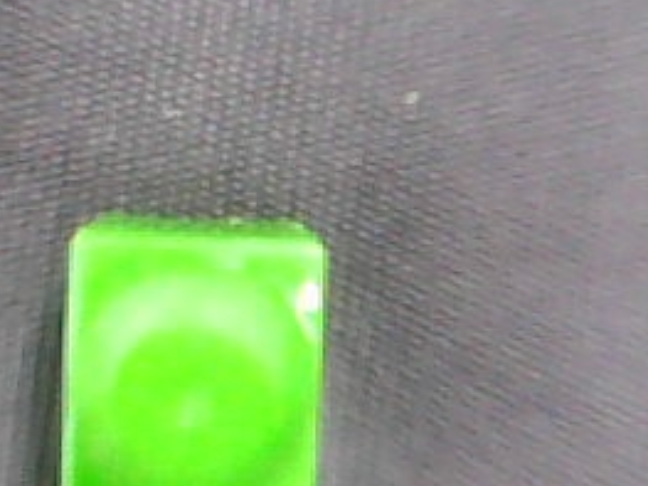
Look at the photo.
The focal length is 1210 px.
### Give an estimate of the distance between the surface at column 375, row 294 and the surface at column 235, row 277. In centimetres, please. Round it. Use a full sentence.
The distance separating the surface at column 375, row 294 and the surface at column 235, row 277 is roughly 5 cm.

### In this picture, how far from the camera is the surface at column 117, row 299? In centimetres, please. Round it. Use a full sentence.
Seen from the camera, the surface at column 117, row 299 lies at a depth of 14 cm.

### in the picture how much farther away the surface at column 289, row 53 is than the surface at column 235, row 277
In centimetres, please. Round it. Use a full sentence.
The depth of the surface at column 289, row 53 exceeds that of the surface at column 235, row 277 by 4 cm.

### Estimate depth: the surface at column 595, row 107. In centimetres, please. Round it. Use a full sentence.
In this image, the depth of the surface at column 595, row 107 is roughly 19 cm.

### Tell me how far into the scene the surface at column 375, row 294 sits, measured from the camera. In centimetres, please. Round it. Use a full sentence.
Seen from the camera, the surface at column 375, row 294 lies at a depth of 19 cm.

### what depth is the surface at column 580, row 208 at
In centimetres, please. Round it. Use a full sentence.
The surface at column 580, row 208 appears at a camera distance of 19 cm.

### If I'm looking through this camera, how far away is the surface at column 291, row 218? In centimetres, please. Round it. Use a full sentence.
From the viewpoint of this photo, the surface at column 291, row 218 is 19 cm away.

